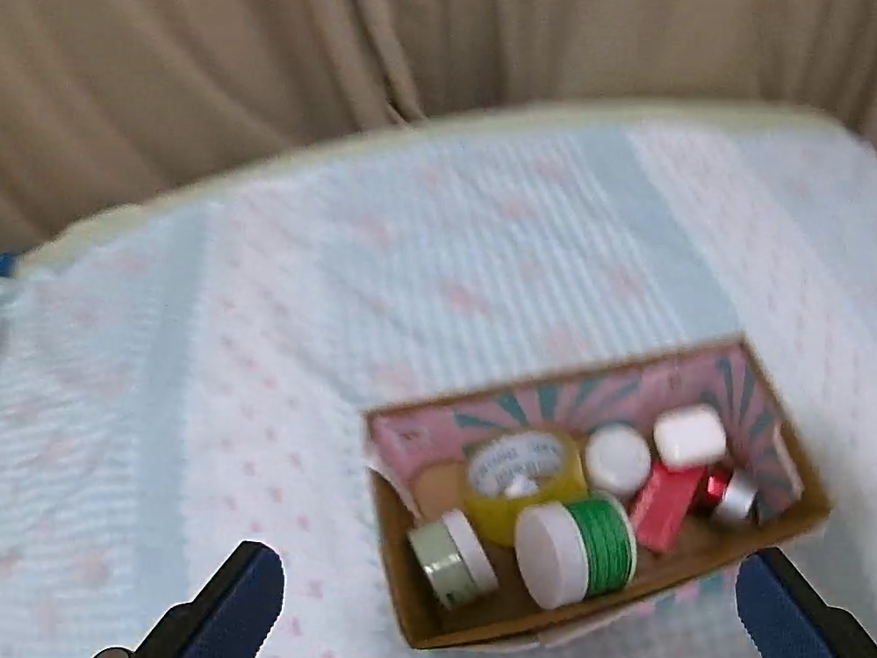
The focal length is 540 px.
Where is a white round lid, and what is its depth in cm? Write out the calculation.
Location: (553, 561)
Edge pixels: (537, 505), (564, 605)
Apparent span = sqrt((564 - 537)^2 + (605 - 505)^2) = 104 px
Actual span ≈ 6.5 cm
Depth = focal length * actual span / apparent span = 540 * 6.5 / 104 = 33.8 cm
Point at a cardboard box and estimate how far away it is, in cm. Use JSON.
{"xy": [421, 442], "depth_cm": 42.0}
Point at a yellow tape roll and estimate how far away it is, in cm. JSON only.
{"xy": [538, 454], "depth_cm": 40.9}
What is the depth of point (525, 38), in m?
0.703
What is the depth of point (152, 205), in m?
0.660
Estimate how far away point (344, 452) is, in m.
0.464
